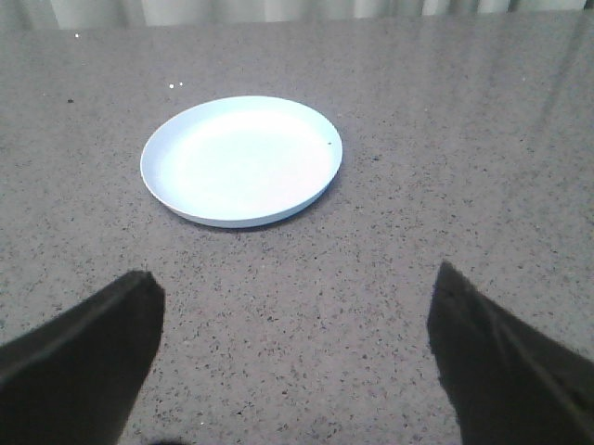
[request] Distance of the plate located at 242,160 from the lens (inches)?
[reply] It's roughly 17.5 inches from the lens.
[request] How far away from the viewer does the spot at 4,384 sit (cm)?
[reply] Roughly 6.5 centimeters.
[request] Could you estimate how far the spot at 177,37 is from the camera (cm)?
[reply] It's about 66.0 centimeters away.
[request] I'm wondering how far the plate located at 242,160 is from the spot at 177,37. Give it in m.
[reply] That's roughly 0.315 meters.
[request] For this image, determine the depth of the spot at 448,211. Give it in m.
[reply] The spot at 448,211 sits about 0.384 meters away.
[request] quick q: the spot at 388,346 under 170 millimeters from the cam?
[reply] no
